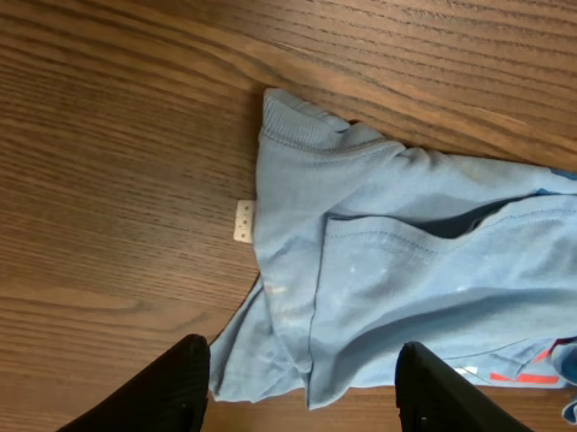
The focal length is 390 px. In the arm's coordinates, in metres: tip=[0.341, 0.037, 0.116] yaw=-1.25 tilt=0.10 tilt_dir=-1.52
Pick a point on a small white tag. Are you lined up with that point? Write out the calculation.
Small white tag: pixel (245, 212)
Where the gripper would land: (283, 178)
Gap right in the picture ≈ -0.021 m
Gap up in the picture ≈ -0.022 m
Picture right, in the arm's axes = (cos(yaw), sin(yaw)) = (cos(-1.25), sin(-1.25)) = (0.315, -0.949)
Picture up, in the arm's axes = (-sin(yaw), cos(yaw)) = (0.949, 0.315)
Move = gap right · picture right + gap up · picture up = -0.021 · (0.315, -0.949) + (-0.022) · (0.949, 0.315) = (-0.027, 0.013) m
Goal = tip + move = (0.341, 0.037) + (-0.027, 0.013) = (0.314, 0.050) m
Length of the move = √((-0.027)² + 0.013²) = 0.030 m
Lined up (within 0.02 m)? 0.030 ≥ 0.02, so no
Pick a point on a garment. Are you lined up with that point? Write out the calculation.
Garment: pixel (486, 258)
Where the gripper would land: (283, 178)
Gap right in the picture ≈ 0.114 m
Gap up in the picture ≈ -0.050 m
Picture right, in the arm's axes = (cos(yaw), sin(yaw)) = (cos(-1.25), sin(-1.25)) = (0.315, -0.949)
Picture up, in the arm's axes = (-sin(yaw), cos(yaw)) = (0.949, 0.315)
Move = gap right · picture right + gap up · picture up = 0.114 · (0.315, -0.949) + (-0.050) · (0.949, 0.315) = (-0.012, -0.124) m
Goal = tip + move = (0.341, 0.037) + (-0.012, -0.124) = (0.329, -0.087) m
Length of the move = √((-0.012)² + (-0.124)²) = 0.125 m
Lined up (within 0.02 m)? 0.125 ≥ 0.02, so no
